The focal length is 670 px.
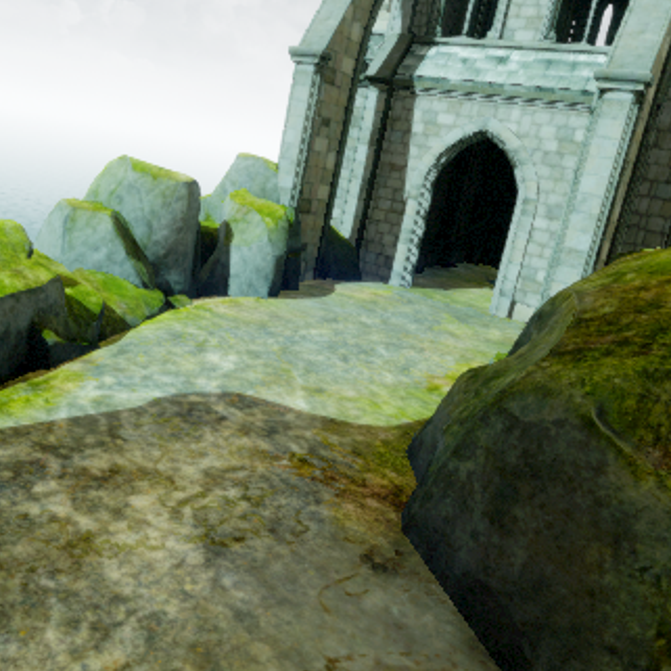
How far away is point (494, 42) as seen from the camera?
18.6m

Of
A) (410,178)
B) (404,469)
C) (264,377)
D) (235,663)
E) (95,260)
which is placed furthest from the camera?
(410,178)

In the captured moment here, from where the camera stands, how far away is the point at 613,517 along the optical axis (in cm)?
530

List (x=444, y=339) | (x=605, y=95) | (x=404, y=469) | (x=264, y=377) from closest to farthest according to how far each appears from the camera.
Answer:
1. (x=404, y=469)
2. (x=264, y=377)
3. (x=605, y=95)
4. (x=444, y=339)

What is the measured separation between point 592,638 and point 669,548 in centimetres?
80

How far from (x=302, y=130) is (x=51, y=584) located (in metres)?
13.5

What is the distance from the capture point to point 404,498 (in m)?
7.42

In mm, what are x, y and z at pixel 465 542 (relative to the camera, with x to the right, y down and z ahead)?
(1055, 1748, 6054)

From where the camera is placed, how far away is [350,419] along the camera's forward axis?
9.26 metres

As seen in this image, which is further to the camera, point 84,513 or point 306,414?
point 306,414

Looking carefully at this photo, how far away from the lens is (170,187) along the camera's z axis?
1334cm

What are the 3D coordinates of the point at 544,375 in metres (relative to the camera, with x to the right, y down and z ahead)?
(1.85, 0.34, 6.48)

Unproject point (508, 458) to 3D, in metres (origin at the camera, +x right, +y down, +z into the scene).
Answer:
(1.45, 1.05, 6.15)

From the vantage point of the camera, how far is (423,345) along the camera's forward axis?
14.0m

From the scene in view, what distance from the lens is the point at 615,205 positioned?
14409 mm

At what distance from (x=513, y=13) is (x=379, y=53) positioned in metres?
3.69

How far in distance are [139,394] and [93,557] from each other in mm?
3459

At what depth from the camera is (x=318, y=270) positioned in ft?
61.8

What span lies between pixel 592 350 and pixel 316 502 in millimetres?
3017

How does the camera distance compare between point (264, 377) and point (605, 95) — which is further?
point (605, 95)

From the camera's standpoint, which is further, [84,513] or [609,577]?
[84,513]

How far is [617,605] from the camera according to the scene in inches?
195

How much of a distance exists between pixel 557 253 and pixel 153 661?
12.0 metres
